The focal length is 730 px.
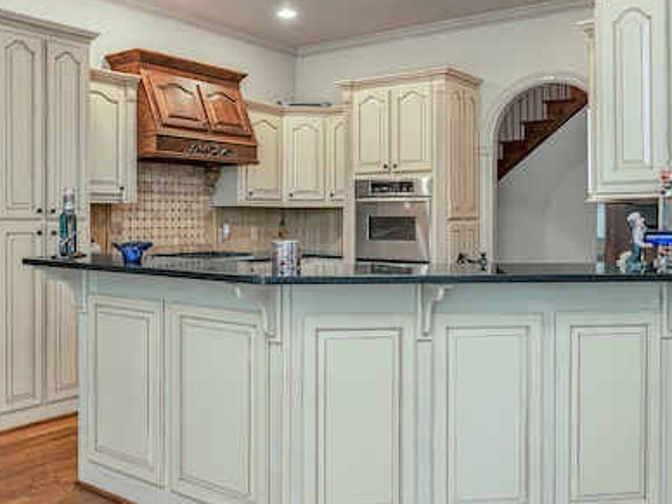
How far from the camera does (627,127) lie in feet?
11.5

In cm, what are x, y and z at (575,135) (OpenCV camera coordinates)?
(232, -112, 718)

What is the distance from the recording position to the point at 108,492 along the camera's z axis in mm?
3155

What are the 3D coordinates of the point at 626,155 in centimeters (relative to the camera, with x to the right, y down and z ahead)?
(137, -46, 352)

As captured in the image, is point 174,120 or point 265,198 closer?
point 174,120

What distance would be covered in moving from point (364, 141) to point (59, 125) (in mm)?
2524

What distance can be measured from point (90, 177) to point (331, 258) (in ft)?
8.60

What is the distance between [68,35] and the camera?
4.40m

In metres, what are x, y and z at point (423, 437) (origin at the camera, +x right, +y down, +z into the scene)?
(0.31, 0.67, 2.64)

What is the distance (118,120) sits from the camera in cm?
505

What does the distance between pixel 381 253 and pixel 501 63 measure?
1.84 metres

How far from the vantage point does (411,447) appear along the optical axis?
263 centimetres

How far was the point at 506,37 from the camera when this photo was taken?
602 cm

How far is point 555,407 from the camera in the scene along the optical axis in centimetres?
271

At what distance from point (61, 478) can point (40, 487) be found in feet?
0.40

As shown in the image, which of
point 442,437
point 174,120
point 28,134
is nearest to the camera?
point 442,437

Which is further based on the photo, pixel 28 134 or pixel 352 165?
pixel 352 165

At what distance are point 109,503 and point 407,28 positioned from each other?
189 inches

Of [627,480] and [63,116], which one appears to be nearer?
[627,480]

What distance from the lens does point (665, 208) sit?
3.08m

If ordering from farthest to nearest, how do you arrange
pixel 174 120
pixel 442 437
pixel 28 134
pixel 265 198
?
1. pixel 265 198
2. pixel 174 120
3. pixel 28 134
4. pixel 442 437

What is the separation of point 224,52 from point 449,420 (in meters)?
4.63

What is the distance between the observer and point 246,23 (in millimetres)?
6206
